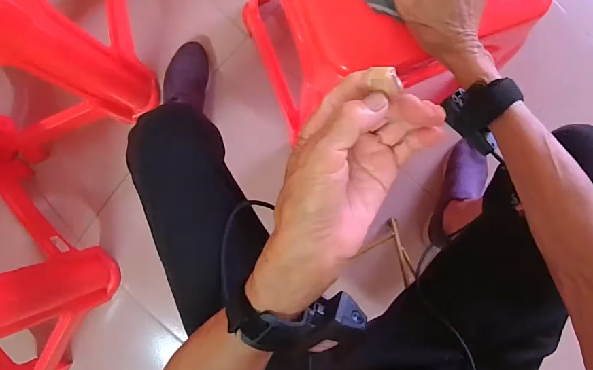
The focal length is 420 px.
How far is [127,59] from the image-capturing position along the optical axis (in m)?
0.703

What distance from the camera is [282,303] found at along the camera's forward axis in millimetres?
268

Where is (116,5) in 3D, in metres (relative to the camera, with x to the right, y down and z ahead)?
(-0.352, -0.315, 0.685)

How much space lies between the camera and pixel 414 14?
12.99 inches

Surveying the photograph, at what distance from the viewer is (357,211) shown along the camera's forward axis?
0.864 feet

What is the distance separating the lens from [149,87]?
769 millimetres

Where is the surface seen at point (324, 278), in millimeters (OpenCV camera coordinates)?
(17, 61, 266)

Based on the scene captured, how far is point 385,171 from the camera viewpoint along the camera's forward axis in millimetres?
275

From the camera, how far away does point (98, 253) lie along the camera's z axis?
770 millimetres

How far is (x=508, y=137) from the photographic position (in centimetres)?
31.6

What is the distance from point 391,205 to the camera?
0.829m
